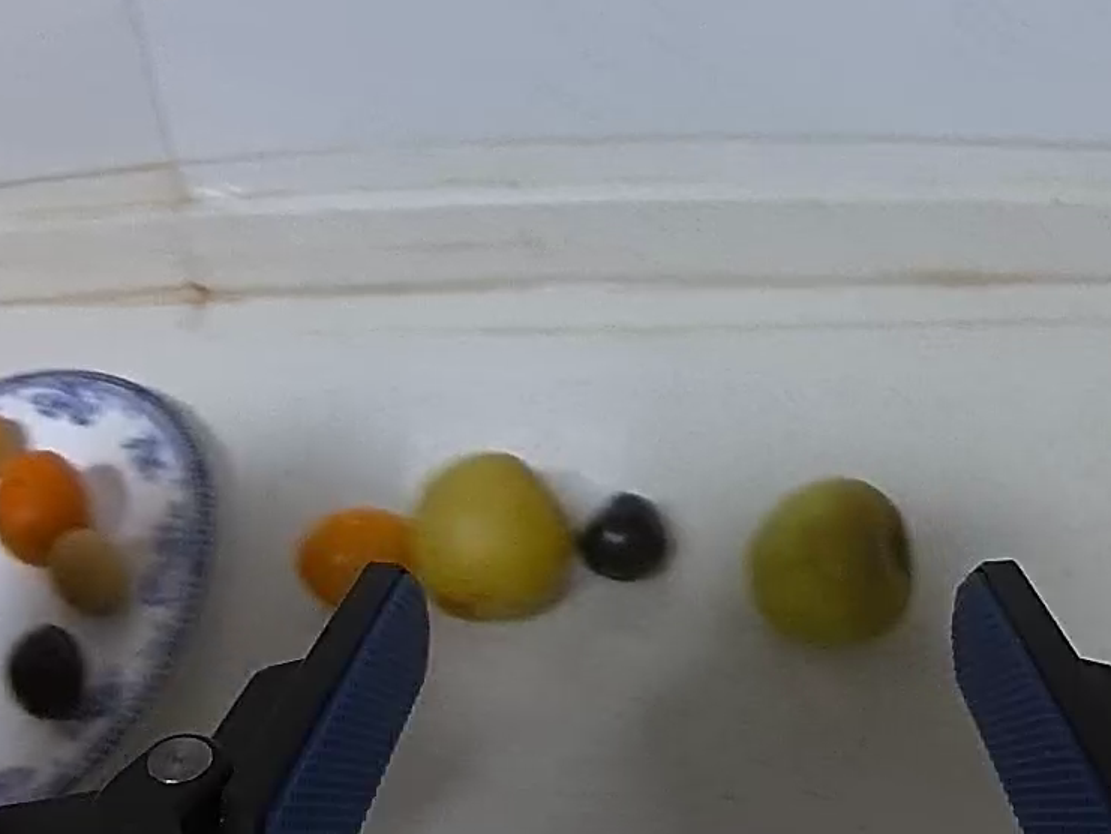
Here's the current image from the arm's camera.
In a mirror-image copy of the picture, is the green apple @ (x=831, y=563) farther right than the dark plum? -> no
Which way, left or right in the image, would the dark plum be shoved if the green apple @ (x=831, y=563) were pushed straight into it? -> left
Relative to the blue-patterned white plate @ (x=168, y=492), is the camera's pointing error a leftward one? -> no
